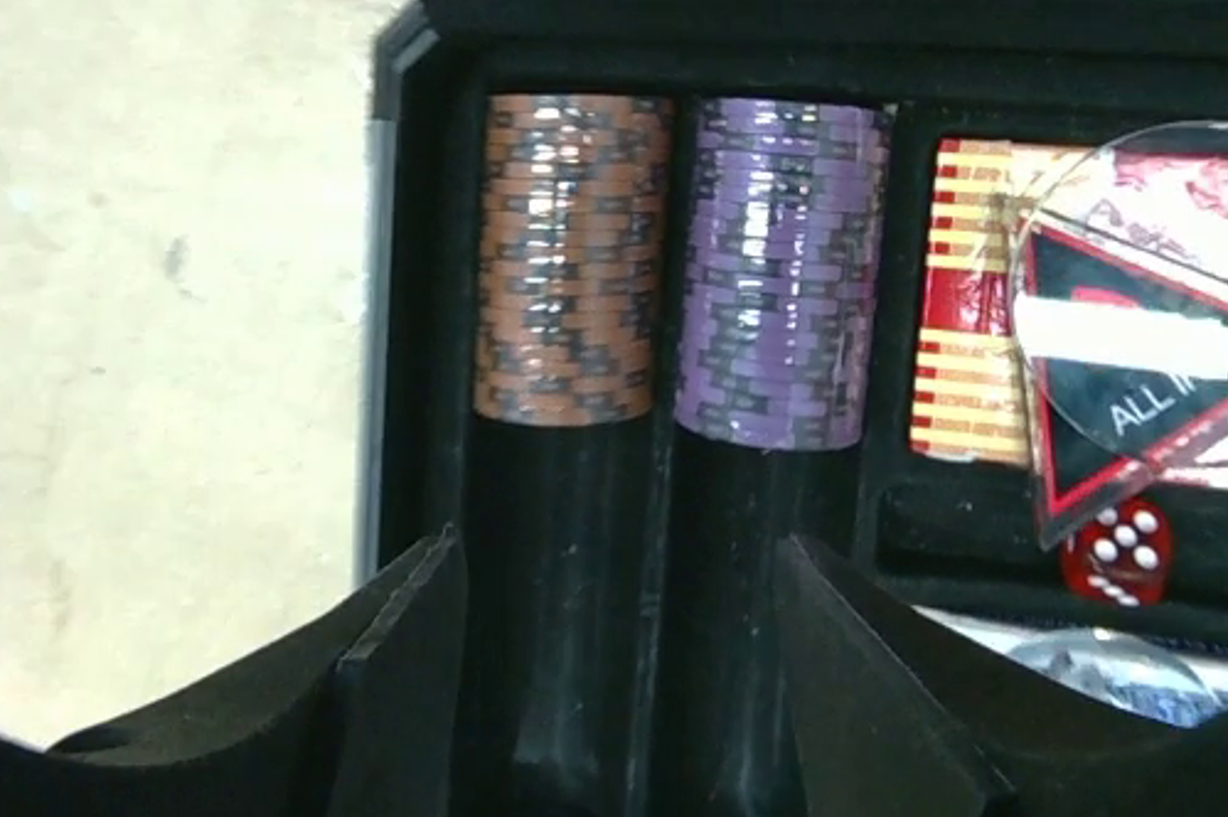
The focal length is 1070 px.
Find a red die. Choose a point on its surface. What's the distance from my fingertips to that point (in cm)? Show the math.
Where the fingertips would meet: at (619, 547), depth: about 14.6 cm
Red die: at (1120, 552), depth: about 21.5 cm
Ahead = object depth - fingertip depth = 21.5 - 14.6 = 6.9 cm
Right of the fingertips: about 10.0 cm
Down from the fingertips: about 1.8 cm
Total distance = sqrt(ahead^2 + right^2 + down^2) = sqrt(6.9^2 + 10.0^2 + 1.8^2) = 12.3 cm
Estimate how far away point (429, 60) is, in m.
0.219
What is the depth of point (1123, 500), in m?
0.206
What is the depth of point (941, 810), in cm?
7.0
